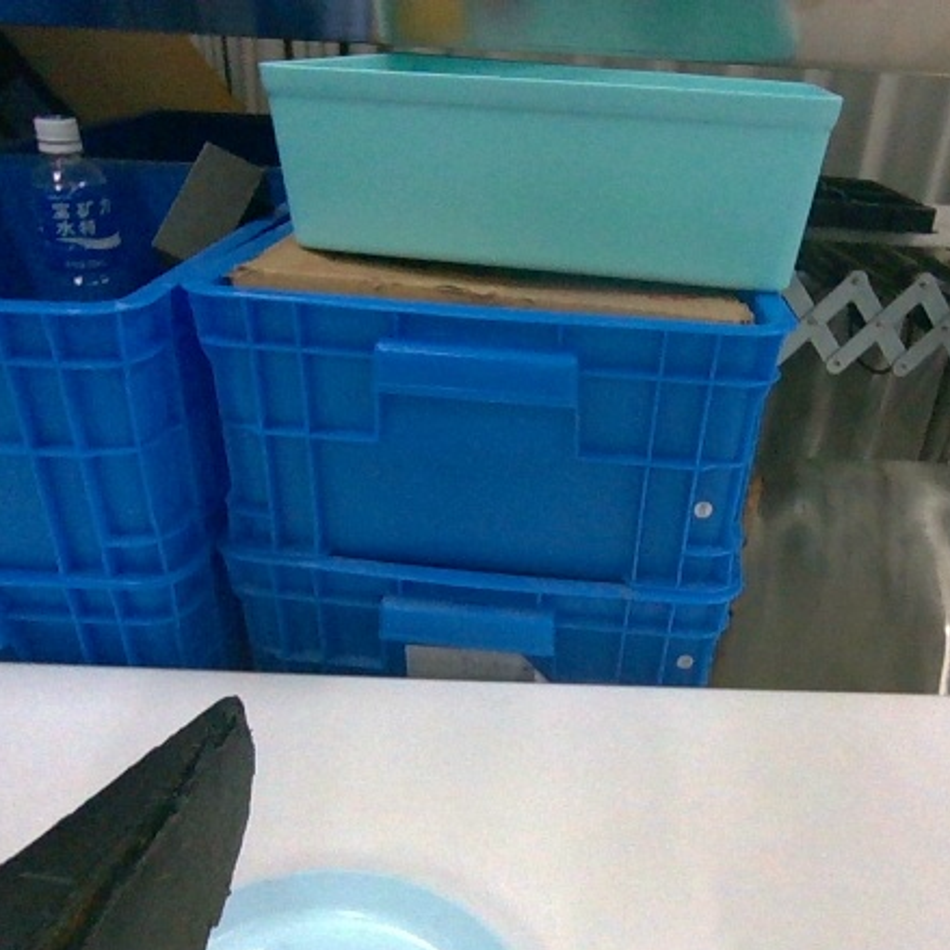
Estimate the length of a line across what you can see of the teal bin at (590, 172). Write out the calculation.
True span ≈ 30.1 cm
Edge pixels: (278, 148), (815, 190)
Apparent span = √((815 − 278)² + (190 − 148)²) = 539 px
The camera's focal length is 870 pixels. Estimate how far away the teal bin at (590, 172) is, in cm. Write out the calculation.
Distance = focal length × true span ÷ apparent span = 870 × 30.1 ÷ 539 = 48.6 cm
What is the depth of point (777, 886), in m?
0.39
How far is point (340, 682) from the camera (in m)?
0.49
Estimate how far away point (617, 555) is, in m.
0.50
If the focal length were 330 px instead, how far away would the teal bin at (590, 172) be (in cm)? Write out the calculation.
Distance = focal length × true span ÷ apparent span = 330 × 30.1 ÷ 539 = 18.4 cm
